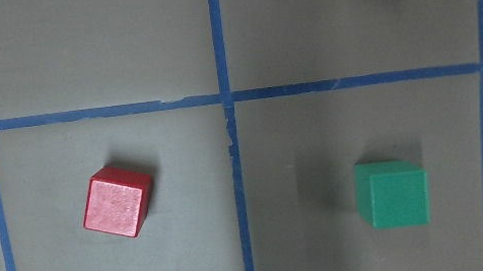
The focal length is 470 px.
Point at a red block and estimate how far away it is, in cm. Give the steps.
Pixel: (119, 191)
Edges: (112, 232), (123, 169)
Span in pixels = √((123 − 112)² + (232 − 169)²) = 64 px
Actual span ≈ 5.8 cm
Depth = focal length × actual span / span in pixels = 470 × 5.8 / 64 = 42.6 cm
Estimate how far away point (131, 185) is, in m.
0.404
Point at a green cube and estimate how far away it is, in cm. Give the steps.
Pixel: (392, 188)
Edges: (356, 197), (427, 191)
Span in pixels = √((427 − 356)² + (197 − 191)²) = 71 px
Actual span ≈ 6.0 cm
Depth = focal length × actual span / span in pixels = 470 × 6.0 / 71 = 39.7 cm
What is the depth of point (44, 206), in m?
0.454
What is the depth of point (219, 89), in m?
0.423
